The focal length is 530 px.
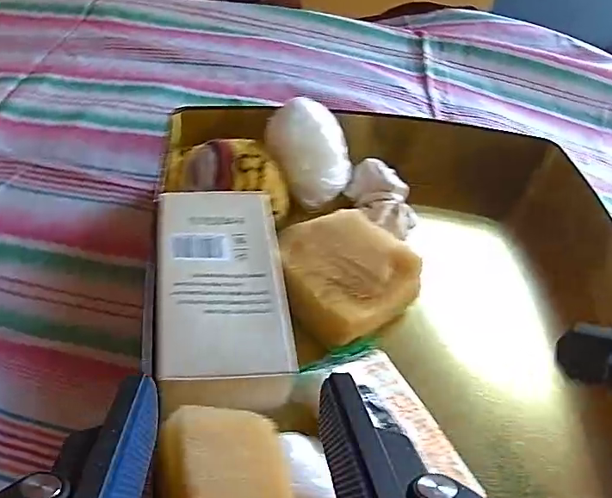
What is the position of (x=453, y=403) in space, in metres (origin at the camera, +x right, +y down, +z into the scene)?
(0.076, 0.078, 0.255)

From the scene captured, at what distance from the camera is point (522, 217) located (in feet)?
1.215

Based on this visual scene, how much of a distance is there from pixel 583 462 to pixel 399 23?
1.725 feet

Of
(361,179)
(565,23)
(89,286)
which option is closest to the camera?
(89,286)

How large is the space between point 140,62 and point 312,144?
229 mm

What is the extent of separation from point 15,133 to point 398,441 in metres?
0.349

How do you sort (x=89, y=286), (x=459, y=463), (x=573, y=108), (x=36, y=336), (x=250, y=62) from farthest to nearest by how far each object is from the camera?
(x=573, y=108), (x=250, y=62), (x=89, y=286), (x=36, y=336), (x=459, y=463)

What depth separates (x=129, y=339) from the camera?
24.5 centimetres

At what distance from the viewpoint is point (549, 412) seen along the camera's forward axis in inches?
10.26

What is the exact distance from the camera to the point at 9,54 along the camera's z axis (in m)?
0.404

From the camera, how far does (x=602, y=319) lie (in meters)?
0.302

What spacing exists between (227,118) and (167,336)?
16.1 centimetres

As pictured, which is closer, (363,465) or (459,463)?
(363,465)

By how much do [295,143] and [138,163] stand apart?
11.9cm

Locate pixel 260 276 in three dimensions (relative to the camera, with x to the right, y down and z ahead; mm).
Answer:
(-19, 11, 216)

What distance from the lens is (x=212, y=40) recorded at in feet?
1.509

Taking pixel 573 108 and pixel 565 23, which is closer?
pixel 573 108

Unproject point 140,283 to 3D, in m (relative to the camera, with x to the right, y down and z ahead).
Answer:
(-0.087, 0.019, 0.269)

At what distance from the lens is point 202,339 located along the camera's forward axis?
0.625 feet

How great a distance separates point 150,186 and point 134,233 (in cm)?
4.1

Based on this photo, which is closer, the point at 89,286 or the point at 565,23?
the point at 89,286

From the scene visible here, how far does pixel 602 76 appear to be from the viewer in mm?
522

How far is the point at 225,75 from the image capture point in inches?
16.61
